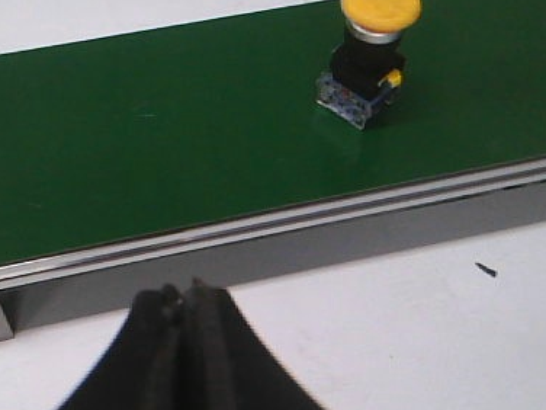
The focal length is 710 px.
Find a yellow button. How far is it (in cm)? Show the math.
Position in the image: (381, 5)
Edge pixels: (341, 4), (420, 4)
Apparent size = 420 − 341 = 79 px
Actual size ≈ 3.8 cm
Depth = focal length × actual size / apparent size = 710 × 3.8 / 79 = 34.2 cm
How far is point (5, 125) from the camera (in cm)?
40.4
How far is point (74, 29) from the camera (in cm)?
55.6
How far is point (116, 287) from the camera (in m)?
0.422
